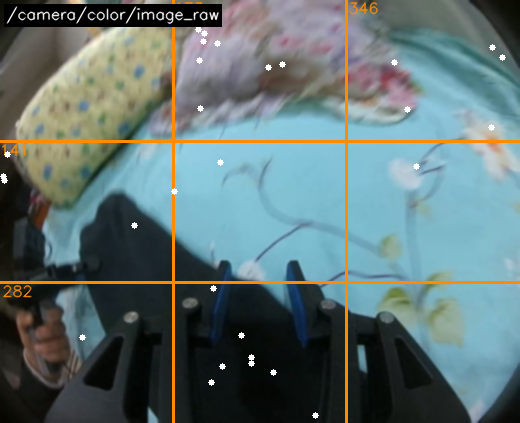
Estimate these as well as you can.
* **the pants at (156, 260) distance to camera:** 171mm
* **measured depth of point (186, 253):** 167mm
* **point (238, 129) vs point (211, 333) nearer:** Point (211, 333)
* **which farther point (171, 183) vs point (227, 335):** Point (171, 183)
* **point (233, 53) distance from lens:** 225mm
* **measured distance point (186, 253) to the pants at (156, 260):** 36mm
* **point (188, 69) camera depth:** 277mm
